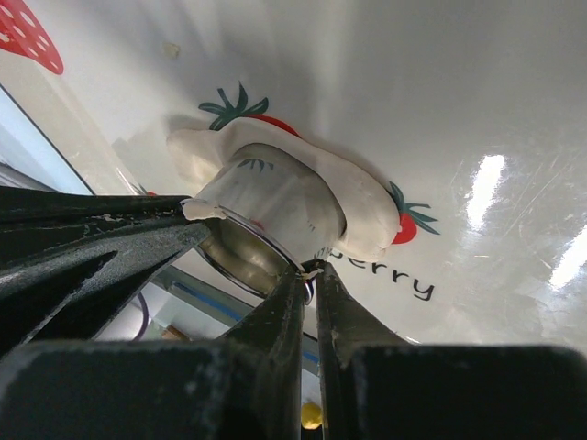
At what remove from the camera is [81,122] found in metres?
0.227

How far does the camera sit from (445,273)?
5.85 inches

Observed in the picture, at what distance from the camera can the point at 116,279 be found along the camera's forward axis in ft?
0.494

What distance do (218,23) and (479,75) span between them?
73 millimetres

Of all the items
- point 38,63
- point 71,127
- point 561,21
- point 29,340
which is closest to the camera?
point 561,21

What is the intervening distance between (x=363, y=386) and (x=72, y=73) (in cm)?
20.6

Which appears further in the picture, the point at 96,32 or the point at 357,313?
the point at 96,32

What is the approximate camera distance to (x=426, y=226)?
0.437ft

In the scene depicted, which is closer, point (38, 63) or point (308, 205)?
point (308, 205)

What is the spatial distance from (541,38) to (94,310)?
6.42 inches

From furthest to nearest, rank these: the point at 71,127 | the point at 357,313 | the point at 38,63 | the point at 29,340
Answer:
the point at 71,127 → the point at 38,63 → the point at 29,340 → the point at 357,313

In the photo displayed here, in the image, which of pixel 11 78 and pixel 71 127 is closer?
pixel 11 78

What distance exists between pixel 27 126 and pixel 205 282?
0.639ft

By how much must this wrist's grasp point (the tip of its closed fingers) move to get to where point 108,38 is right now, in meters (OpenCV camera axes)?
(-0.075, -0.086, 0.000)

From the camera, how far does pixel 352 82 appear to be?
0.341 ft

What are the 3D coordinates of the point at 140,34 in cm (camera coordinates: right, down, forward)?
(-5.2, -6.4, 13.7)

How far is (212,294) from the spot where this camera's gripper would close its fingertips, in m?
0.270

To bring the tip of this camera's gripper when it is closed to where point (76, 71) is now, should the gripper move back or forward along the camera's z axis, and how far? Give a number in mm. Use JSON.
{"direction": "forward", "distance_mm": 35}

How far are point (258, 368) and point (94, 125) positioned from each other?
8.68 inches

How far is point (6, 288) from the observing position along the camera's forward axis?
0.125 meters

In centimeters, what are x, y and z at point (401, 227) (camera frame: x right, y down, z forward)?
(3.9, 0.3, 14.2)

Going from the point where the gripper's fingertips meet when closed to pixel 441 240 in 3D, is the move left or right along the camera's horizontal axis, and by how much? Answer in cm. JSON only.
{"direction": "right", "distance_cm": 4.5}

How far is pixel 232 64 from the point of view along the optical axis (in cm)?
12.4

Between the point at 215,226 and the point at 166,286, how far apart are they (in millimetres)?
349

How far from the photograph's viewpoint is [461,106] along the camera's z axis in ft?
0.301

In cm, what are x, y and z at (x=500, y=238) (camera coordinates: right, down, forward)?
(6.4, 0.6, 11.8)

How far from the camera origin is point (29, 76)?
20.7 centimetres
